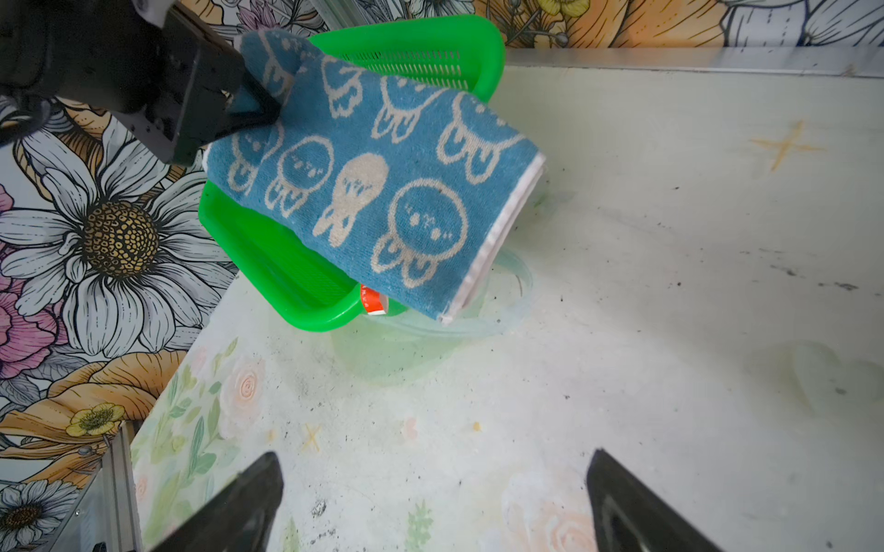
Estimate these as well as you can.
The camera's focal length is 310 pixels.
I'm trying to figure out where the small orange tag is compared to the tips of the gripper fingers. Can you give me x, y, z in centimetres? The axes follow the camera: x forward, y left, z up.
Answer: (12.1, 3.9, 4.3)
